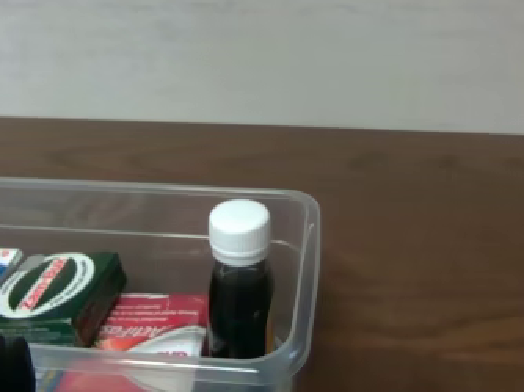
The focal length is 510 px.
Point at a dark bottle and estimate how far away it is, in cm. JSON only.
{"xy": [237, 220], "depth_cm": 23.8}
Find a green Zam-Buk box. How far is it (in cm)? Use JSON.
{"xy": [49, 304], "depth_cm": 27.1}
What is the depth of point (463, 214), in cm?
45.1
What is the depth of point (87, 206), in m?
0.317
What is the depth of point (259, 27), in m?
0.552
